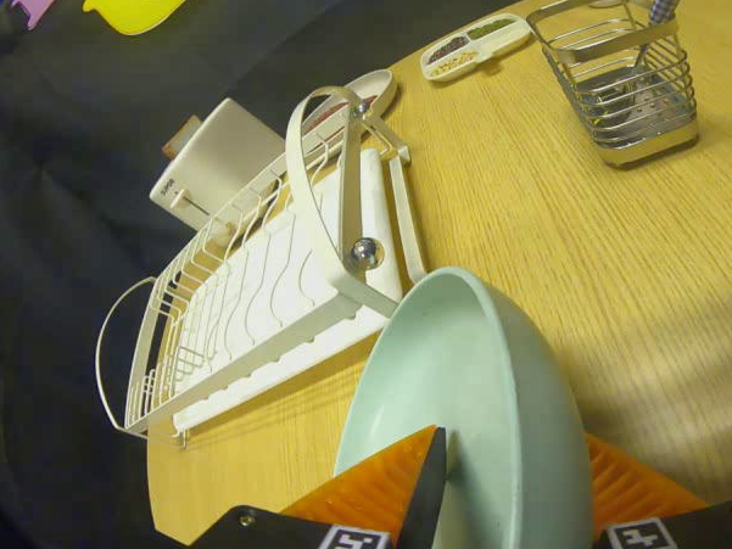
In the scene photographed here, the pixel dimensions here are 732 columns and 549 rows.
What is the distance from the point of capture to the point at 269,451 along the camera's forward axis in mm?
287

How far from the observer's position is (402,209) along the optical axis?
1.043ft

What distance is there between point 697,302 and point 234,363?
0.276 metres

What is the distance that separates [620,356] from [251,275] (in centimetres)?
40.5

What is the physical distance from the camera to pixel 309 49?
0.678 metres

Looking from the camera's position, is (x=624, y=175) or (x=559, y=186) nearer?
(x=624, y=175)

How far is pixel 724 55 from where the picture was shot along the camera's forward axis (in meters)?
0.172

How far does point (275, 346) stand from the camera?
24.0 cm

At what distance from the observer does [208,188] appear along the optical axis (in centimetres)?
50.1

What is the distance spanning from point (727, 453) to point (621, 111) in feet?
0.684

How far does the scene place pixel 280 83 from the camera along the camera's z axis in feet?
2.395

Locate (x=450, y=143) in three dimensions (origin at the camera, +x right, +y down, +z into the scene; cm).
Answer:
(7.2, -14.2, 35.0)

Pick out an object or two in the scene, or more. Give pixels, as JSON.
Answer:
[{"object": "basket", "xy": [622, 80]}]

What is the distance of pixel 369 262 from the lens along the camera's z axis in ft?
0.626

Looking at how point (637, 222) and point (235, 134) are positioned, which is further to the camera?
point (235, 134)

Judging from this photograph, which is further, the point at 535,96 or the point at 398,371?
the point at 535,96

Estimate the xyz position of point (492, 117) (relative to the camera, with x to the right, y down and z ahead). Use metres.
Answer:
(0.107, -0.167, 0.327)

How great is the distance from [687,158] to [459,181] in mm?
174
